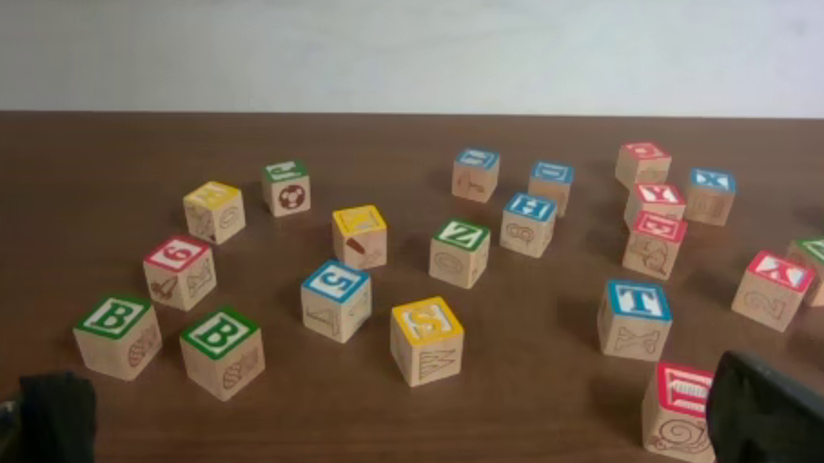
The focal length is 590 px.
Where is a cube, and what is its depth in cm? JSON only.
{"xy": [224, 353], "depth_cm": 28.7}
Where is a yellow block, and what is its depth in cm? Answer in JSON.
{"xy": [429, 324], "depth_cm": 30.6}
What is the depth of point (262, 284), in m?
0.379
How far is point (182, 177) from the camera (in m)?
0.502
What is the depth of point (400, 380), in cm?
31.2
